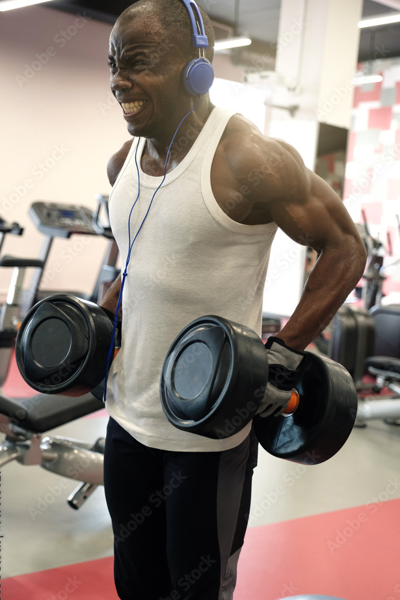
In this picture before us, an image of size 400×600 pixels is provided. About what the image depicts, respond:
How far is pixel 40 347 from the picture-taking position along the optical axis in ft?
4.28

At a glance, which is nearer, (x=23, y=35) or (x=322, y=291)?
(x=322, y=291)

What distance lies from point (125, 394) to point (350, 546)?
1.61m

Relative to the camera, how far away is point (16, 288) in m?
3.42

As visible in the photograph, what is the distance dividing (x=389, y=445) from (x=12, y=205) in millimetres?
5574

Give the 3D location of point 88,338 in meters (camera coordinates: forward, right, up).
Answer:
(1.26, -0.24, -0.08)

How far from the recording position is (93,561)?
215 centimetres

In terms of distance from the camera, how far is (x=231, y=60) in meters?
9.09

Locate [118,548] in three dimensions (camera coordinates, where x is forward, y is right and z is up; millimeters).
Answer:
(1246, -169, -516)

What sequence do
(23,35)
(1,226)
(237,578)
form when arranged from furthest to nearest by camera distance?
(23,35) > (1,226) > (237,578)

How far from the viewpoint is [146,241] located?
1188 mm

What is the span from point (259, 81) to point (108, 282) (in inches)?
116

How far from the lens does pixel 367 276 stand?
589 cm

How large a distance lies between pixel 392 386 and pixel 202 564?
10.9 ft

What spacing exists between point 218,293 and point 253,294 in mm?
91

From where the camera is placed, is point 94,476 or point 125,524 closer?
point 125,524

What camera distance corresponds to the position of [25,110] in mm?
7416

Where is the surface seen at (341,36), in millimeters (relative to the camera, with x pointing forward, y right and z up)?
(6323, 1499, 2793)

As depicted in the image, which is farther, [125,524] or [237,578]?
[237,578]

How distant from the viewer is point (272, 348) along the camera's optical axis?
3.71ft

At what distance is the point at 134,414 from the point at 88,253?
285 inches

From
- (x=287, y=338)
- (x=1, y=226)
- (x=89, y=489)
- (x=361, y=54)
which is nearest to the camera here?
(x=287, y=338)

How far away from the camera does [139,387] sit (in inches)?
47.2
